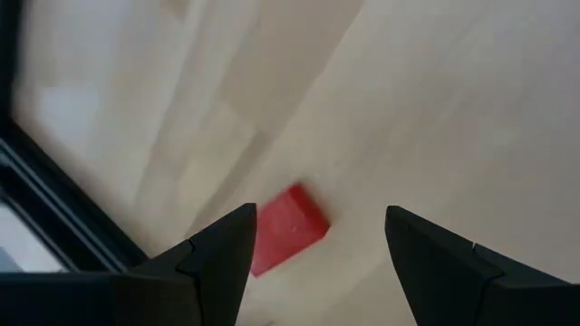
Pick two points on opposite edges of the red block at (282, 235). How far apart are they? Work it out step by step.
Physical size ≈ 3.3 cm
Edges: (264, 206), (294, 254)
Apparent size = √((294 - 264)² + (254 - 206)²) = 57 px
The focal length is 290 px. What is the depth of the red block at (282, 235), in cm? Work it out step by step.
Distance from the camera = focal length · physical size / apparent size = 290 · 3.3 / 57 = 16.8 cm
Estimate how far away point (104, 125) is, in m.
0.23
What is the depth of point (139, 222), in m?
0.24
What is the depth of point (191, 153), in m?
0.20
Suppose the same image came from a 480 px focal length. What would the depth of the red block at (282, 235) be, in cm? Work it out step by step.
Distance from the camera = focal length · physical size / apparent size = 480 · 3.3 / 57 = 27.8 cm
